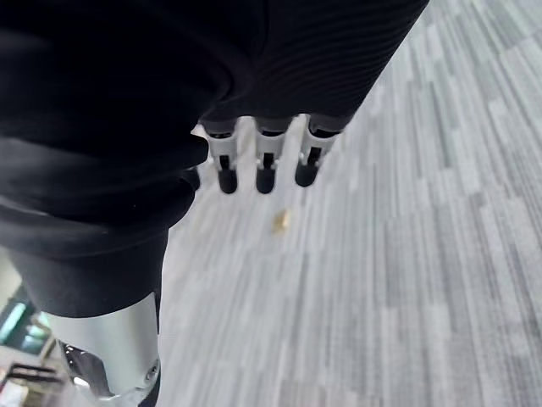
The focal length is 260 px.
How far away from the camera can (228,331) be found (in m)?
1.136

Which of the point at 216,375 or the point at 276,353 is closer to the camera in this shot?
the point at 276,353

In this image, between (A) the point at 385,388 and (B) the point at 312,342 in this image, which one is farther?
(B) the point at 312,342

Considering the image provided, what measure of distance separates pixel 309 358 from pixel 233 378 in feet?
1.284

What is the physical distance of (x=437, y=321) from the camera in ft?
1.729

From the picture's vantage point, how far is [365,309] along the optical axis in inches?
26.27

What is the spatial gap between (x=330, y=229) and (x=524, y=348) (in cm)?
57.3

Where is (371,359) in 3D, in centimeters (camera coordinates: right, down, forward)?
(25.1, 33.8, 59.3)

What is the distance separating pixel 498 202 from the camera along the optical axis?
544mm

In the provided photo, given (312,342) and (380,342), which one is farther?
(312,342)

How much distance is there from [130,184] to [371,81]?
68 millimetres

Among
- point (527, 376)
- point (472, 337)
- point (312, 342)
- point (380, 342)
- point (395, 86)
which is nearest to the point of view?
point (527, 376)

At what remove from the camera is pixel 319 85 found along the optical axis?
0.063 metres

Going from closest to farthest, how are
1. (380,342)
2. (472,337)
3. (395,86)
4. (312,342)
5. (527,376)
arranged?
(527,376) < (472,337) < (380,342) < (312,342) < (395,86)

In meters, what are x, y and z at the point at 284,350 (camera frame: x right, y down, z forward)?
(0.069, 0.434, 0.814)

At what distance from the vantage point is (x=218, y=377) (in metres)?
1.033

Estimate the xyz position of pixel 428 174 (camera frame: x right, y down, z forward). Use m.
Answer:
(0.466, -0.112, 0.723)

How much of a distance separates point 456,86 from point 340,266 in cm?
66.6

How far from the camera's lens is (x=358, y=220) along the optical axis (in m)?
0.840

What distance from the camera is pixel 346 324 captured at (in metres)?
0.687

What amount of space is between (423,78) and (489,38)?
200 millimetres

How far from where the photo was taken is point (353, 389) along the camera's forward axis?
0.590 metres

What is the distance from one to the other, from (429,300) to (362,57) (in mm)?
647
